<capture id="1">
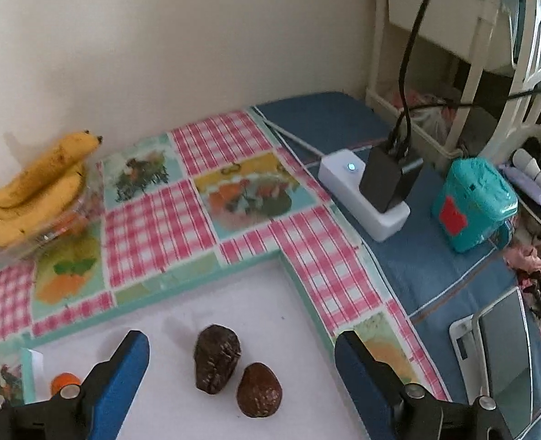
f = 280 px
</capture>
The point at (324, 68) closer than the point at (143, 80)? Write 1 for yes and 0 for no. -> 0
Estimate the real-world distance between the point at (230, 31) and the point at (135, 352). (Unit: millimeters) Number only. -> 425
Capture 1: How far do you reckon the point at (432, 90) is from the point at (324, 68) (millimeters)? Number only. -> 302
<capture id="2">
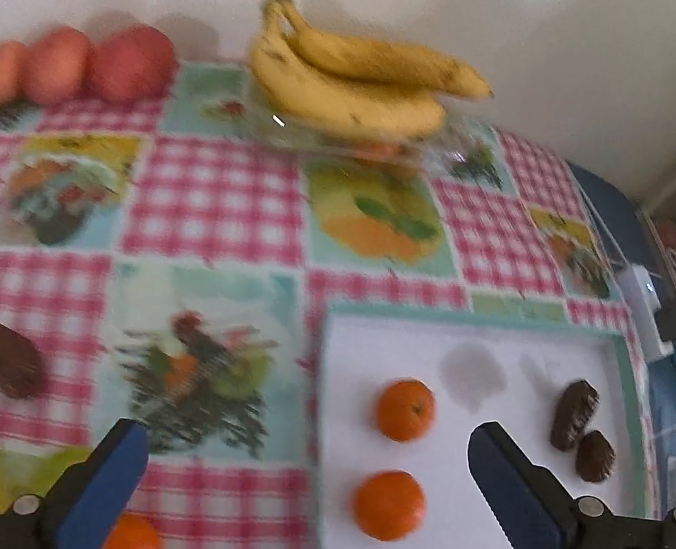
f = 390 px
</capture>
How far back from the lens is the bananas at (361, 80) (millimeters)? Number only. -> 294
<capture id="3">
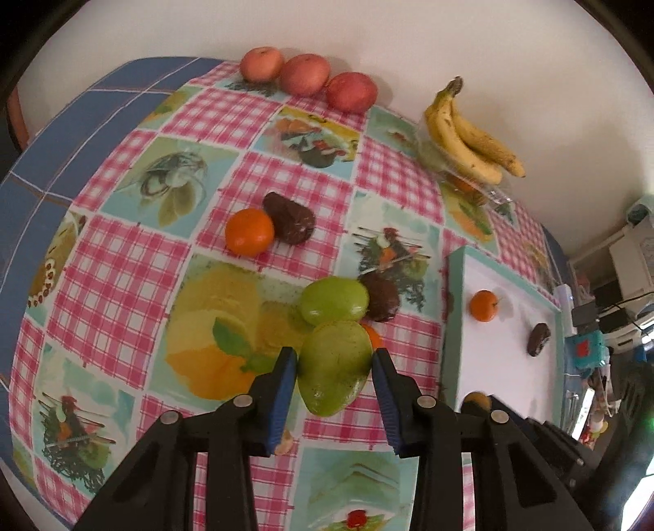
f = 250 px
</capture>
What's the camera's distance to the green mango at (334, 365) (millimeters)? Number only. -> 109
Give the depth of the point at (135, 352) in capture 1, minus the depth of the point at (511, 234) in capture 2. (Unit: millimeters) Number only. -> -251
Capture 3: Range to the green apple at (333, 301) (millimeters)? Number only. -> 174
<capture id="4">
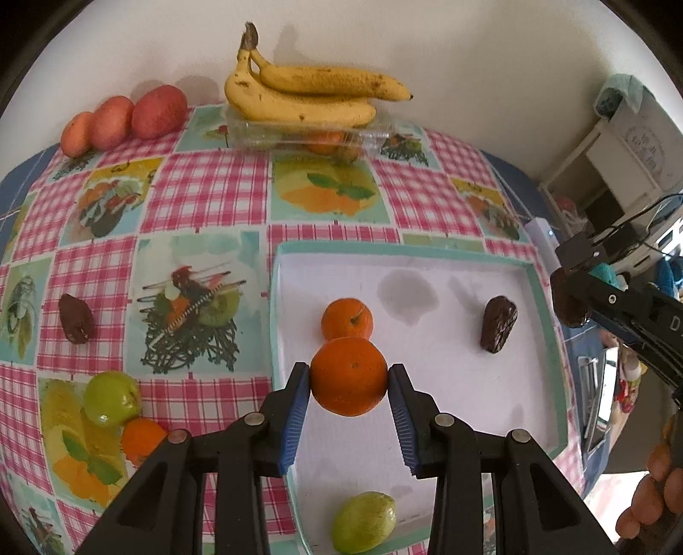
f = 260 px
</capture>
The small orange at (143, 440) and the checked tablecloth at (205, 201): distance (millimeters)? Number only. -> 201
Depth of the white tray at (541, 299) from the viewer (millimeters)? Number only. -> 247
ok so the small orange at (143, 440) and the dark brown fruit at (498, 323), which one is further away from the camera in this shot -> dark brown fruit
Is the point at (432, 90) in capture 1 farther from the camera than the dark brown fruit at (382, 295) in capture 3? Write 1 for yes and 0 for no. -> 1
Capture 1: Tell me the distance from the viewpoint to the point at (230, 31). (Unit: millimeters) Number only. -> 350
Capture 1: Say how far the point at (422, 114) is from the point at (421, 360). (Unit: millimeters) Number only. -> 397
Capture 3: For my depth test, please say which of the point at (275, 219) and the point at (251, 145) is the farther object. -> point at (251, 145)
